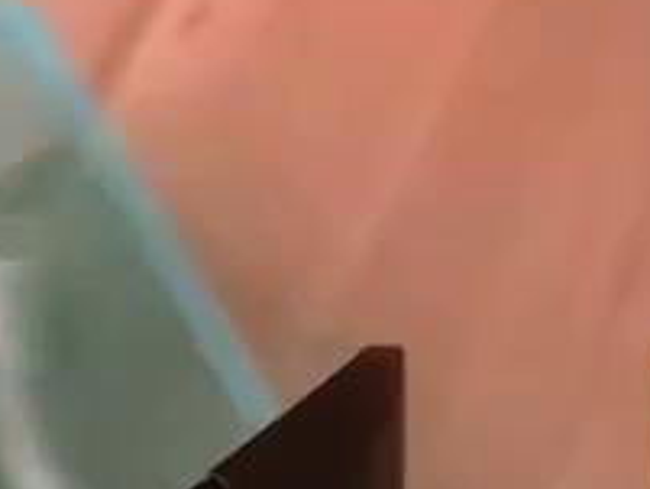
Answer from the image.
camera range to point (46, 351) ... 11 inches
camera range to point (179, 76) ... 12 inches
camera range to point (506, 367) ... 11 inches
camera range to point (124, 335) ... 11 inches
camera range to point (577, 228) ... 11 inches
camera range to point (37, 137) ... 12 inches
